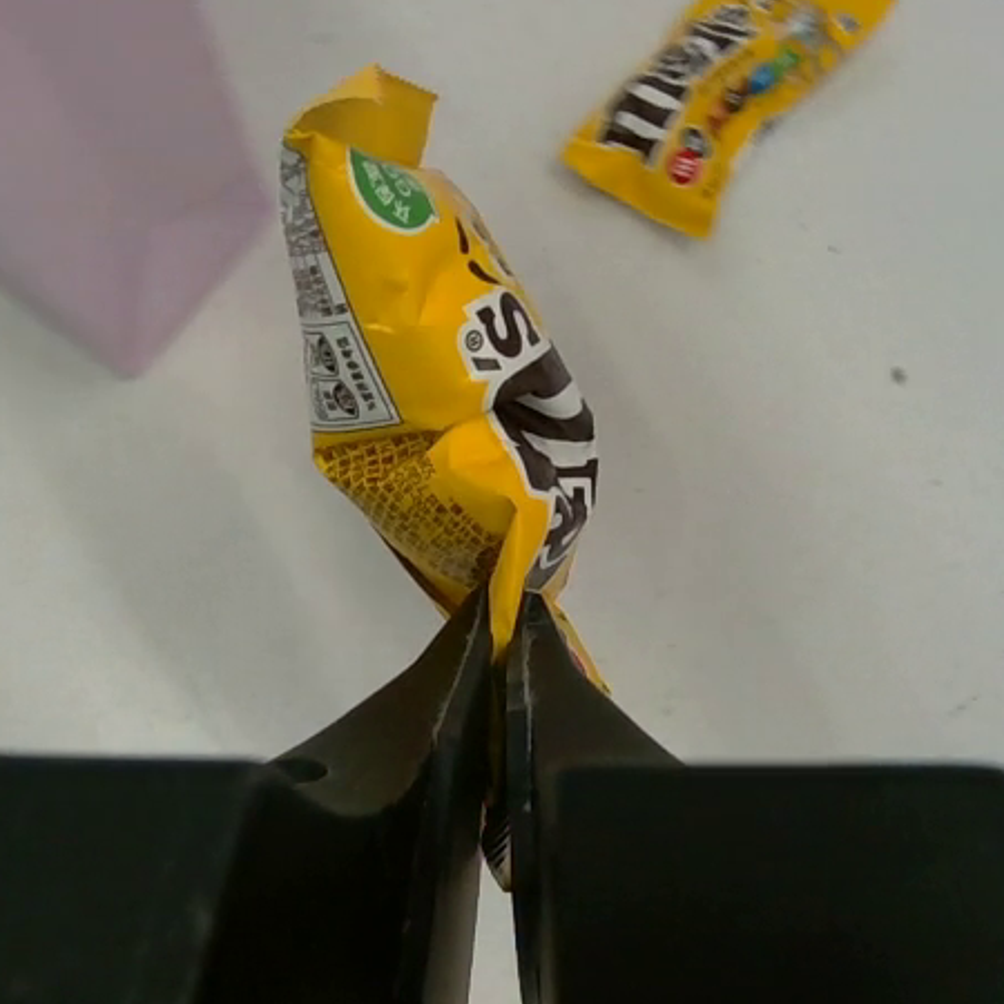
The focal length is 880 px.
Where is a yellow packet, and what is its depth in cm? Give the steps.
Location: (757, 41)
Edge pixels: (673, 34), (775, 117)
Size in pixels = sqrt((775 - 673)^2 + (117 - 34)^2) = 132 px
Physical size ≈ 5.0 cm
Distance from the camera = focal length * physical size / size in pixels = 880 * 5.0 / 132 = 33.3 cm
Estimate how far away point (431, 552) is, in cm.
13.8
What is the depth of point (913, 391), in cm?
33.9
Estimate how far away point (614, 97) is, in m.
0.337
